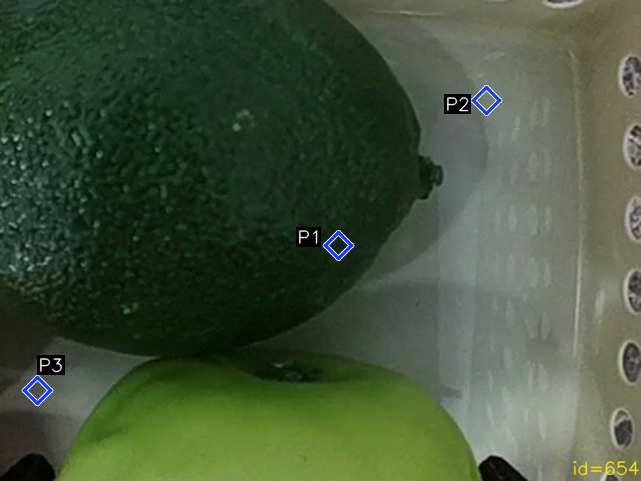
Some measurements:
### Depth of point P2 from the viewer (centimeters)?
The depth is 12.4 cm.

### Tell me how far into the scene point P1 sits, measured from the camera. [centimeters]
About 7.8 cm from the camera.

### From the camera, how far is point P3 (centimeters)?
The camera is 12.0 cm from point P3.

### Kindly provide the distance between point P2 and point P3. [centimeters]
roughly 12.3 cm

